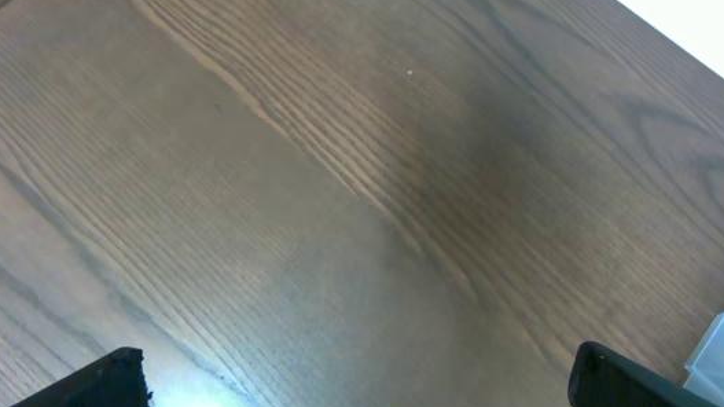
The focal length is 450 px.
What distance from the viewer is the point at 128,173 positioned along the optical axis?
38.2 cm

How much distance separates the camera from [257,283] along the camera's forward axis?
370mm

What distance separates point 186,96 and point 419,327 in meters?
0.293

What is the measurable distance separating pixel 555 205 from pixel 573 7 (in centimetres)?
21.9

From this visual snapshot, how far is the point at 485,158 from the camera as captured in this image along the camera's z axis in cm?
42.0

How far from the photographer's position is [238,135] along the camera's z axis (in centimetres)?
40.2

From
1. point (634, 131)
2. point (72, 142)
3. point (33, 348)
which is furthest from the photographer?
point (634, 131)

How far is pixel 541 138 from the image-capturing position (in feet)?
1.415

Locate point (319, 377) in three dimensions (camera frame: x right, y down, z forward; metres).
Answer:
(-0.035, 0.141, 0.357)

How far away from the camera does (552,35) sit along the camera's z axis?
46.3cm

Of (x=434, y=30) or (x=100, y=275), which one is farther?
(x=434, y=30)

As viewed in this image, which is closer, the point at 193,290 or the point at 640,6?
the point at 193,290

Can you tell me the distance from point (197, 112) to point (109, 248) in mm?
141

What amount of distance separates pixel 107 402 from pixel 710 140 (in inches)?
21.46

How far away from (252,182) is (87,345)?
186 mm

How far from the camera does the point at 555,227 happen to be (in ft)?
1.344

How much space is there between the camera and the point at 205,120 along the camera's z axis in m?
0.402

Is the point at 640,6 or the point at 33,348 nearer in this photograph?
the point at 33,348

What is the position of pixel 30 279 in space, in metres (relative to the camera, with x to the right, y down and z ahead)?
(-0.271, 0.062, 0.353)

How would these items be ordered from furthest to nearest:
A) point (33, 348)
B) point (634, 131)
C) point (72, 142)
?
point (634, 131) → point (72, 142) → point (33, 348)

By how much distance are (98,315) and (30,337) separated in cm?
5.3

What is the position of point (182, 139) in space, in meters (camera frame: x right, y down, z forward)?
(-0.161, -0.057, 0.395)

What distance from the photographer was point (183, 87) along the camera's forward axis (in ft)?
1.339
